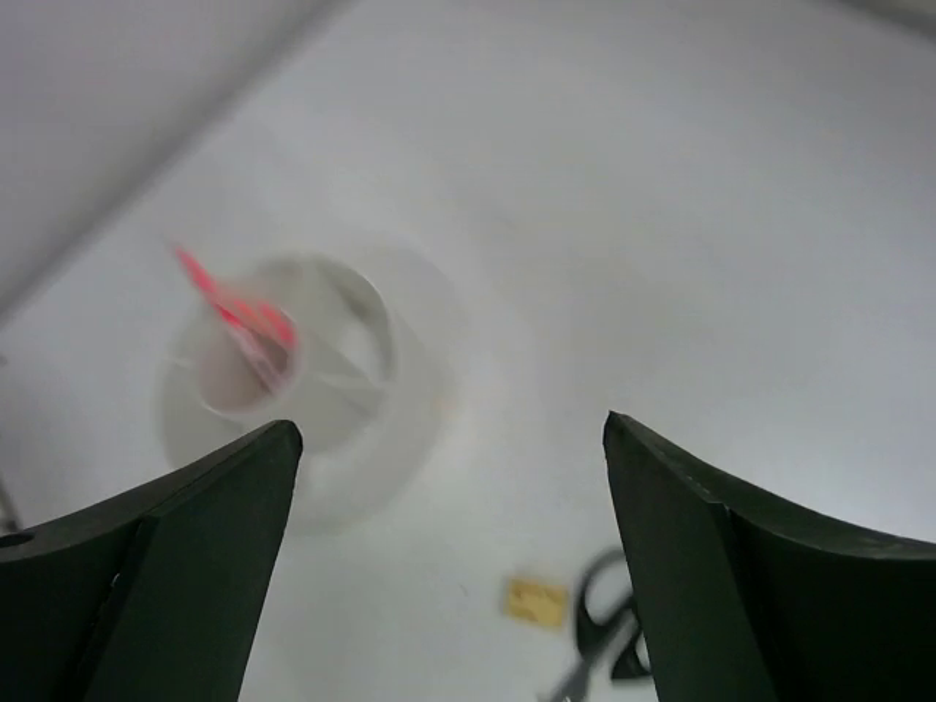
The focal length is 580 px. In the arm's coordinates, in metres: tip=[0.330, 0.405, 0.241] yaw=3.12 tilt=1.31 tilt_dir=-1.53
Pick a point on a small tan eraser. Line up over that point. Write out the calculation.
Small tan eraser: pixel (537, 603)
Spot straight below the gripper: (548, 535)
Offset right in the image ~ -0.007 m
Offset up in the image ~ -0.036 m
Image right, in the arm's axes = (cos(yaw), sin(yaw)) = (cos(3.12), sin(3.12)) = (-1.000, 0.022)
Image up, in the arm's axes = (-sin(yaw), cos(yaw)) = (-0.022, -1.000)
Move = offset right * image right + offset up * image up = -0.007 * (-1.000, 0.022) + (-0.036) * (-0.022, -1.000) = (0.008, 0.036) m
New position = tip + move = (0.330, 0.405) + (0.008, 0.036) = (0.338, 0.441) m
Distance to move = sqrt(0.008**2 + 0.036**2) = 0.037 m
Lined up to begin with (within 0.02 m)? 0.037 >= 0.02, so no
